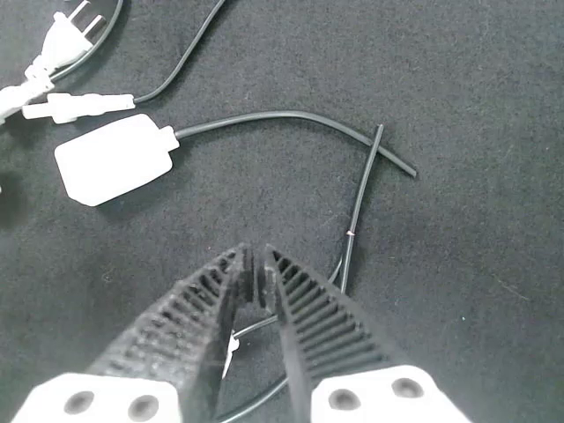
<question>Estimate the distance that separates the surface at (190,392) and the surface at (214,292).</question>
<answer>My estimate is 34 mm.</answer>
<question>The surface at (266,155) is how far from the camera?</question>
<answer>Somewhere near 202 mm.</answer>
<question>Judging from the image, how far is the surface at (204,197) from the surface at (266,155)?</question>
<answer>Straight line: 38 mm.</answer>
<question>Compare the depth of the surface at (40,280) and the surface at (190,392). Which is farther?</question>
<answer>My answer is the surface at (40,280).</answer>
